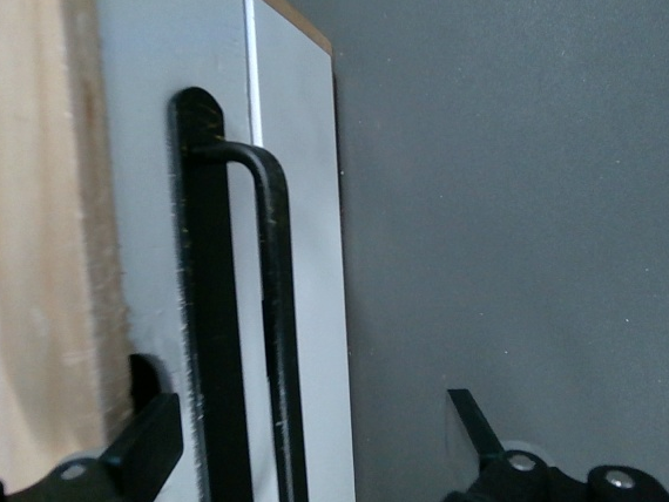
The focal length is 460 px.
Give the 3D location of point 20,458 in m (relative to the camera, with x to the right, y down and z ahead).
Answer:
(-0.097, 0.064, 0.142)

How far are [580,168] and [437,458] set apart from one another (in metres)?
0.22

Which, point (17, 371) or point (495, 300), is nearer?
point (17, 371)

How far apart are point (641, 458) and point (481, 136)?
0.22 m

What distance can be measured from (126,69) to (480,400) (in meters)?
0.28

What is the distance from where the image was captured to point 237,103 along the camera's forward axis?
19.3 centimetres

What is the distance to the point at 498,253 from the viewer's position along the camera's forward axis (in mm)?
291

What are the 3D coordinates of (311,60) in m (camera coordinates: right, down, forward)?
(-0.014, -0.114, 0.271)

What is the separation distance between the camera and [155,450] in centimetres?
13.2

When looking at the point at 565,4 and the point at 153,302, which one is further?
the point at 565,4

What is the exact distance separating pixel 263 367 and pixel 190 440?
47mm

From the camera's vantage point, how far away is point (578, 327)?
0.917 ft

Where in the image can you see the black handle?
(272, 314)

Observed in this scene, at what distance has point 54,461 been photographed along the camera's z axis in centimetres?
13.7

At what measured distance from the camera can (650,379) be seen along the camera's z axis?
26.9cm

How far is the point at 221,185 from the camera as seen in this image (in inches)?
7.09

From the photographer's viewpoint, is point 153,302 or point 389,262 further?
point 389,262

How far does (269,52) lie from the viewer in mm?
218
